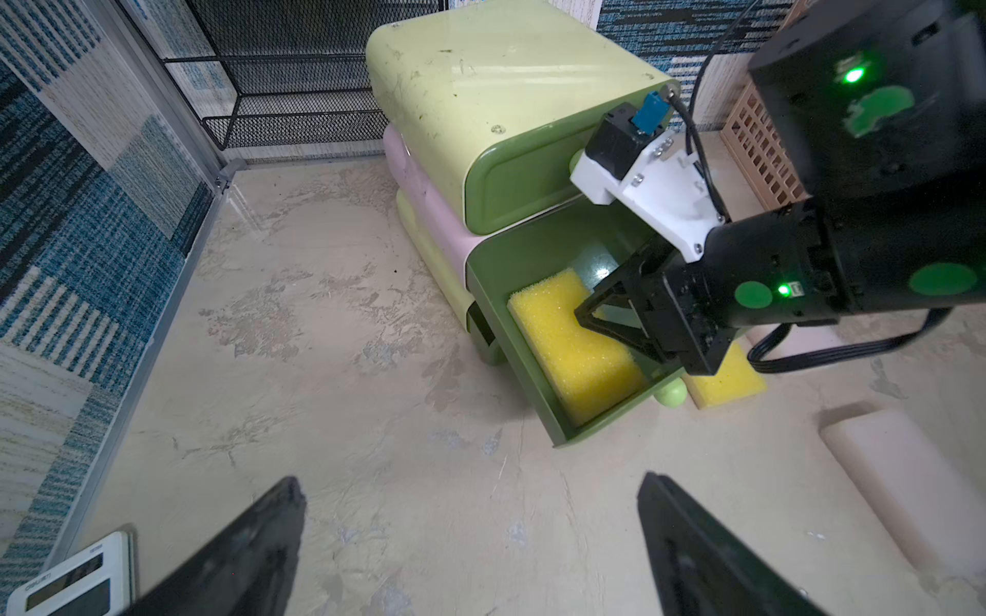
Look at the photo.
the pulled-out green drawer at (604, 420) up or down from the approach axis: down
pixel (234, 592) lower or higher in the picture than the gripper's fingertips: lower
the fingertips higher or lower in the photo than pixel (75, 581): higher
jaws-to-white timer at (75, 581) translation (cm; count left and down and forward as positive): [+31.3, +21.8, +8.4]
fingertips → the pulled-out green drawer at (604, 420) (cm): 16.4
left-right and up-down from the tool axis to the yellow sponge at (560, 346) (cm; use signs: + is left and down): [-6.8, +7.3]
